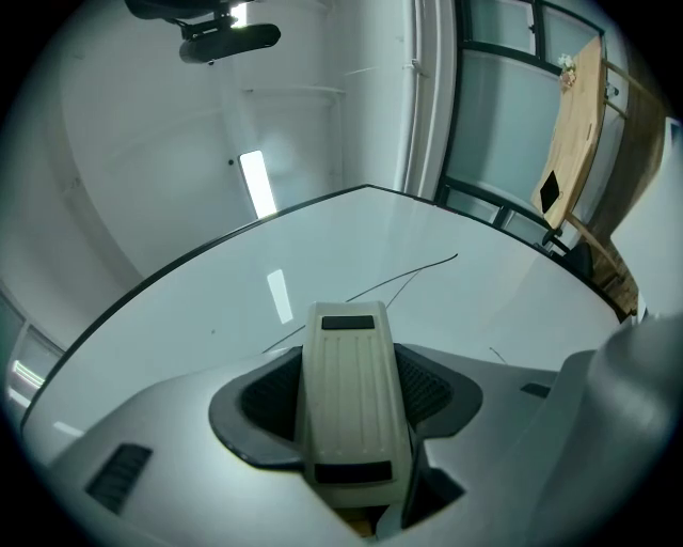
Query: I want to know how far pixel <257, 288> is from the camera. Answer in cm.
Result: 15.2
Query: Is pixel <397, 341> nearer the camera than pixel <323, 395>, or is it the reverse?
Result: pixel <323, 395>
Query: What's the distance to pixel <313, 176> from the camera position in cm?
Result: 204.5
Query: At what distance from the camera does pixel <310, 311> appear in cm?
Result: 10.9
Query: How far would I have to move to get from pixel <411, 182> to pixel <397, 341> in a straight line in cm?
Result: 186.9
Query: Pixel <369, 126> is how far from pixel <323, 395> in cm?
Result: 226.5
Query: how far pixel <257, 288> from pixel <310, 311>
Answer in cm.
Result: 7.8
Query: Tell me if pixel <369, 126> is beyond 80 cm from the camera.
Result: yes
